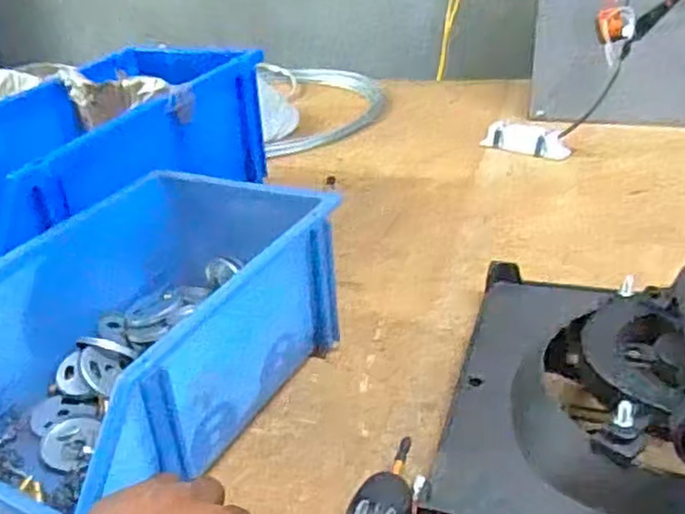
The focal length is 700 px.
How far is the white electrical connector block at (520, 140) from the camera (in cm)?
91.8
